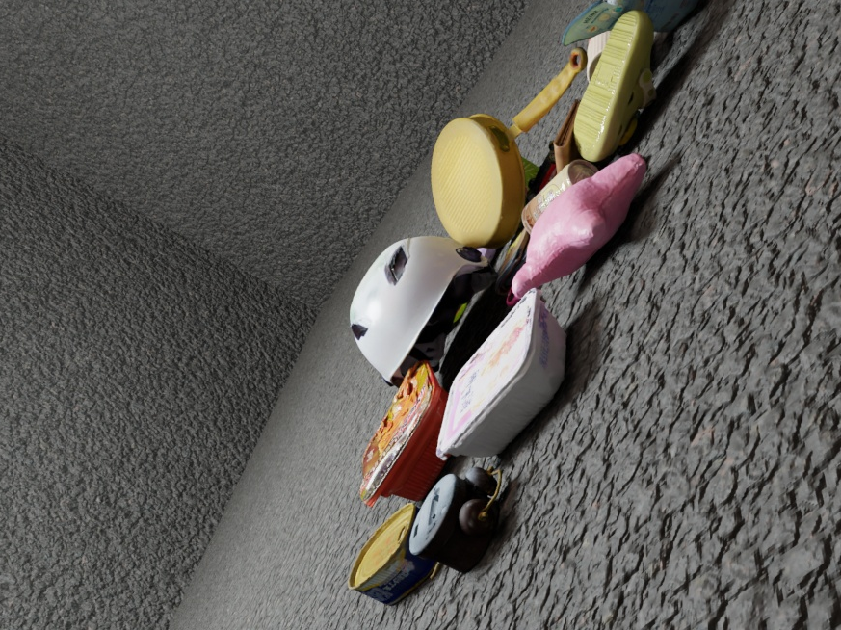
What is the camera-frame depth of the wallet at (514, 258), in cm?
122.3
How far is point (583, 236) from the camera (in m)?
0.94
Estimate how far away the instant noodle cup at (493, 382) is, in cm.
92.0
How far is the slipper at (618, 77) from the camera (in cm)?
109.0
